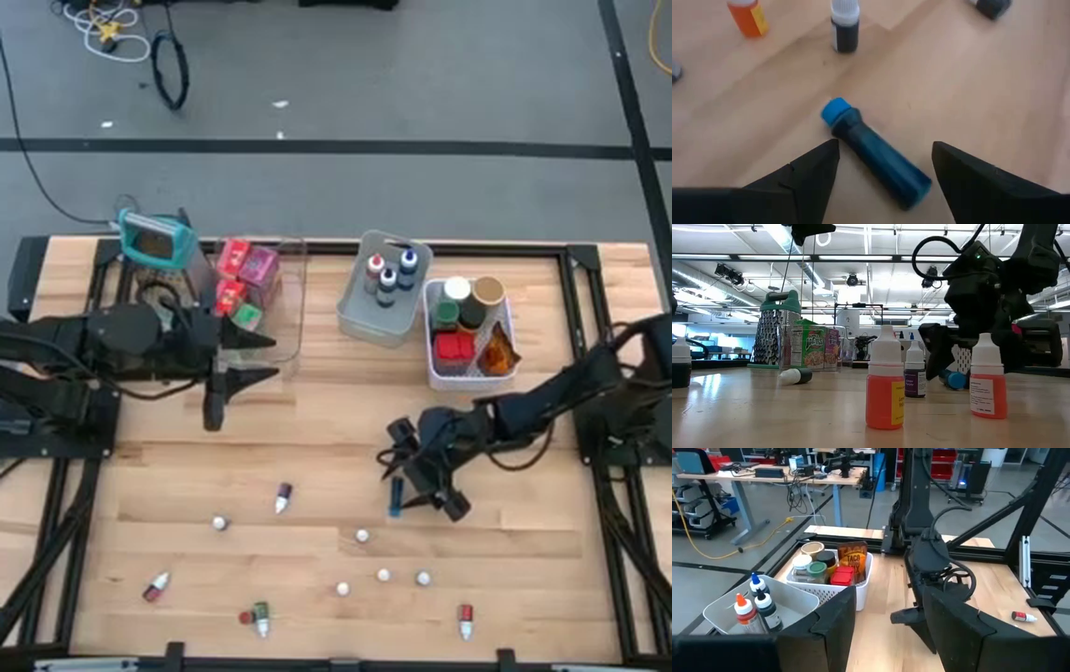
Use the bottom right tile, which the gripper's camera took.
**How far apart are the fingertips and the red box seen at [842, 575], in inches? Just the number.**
14.6

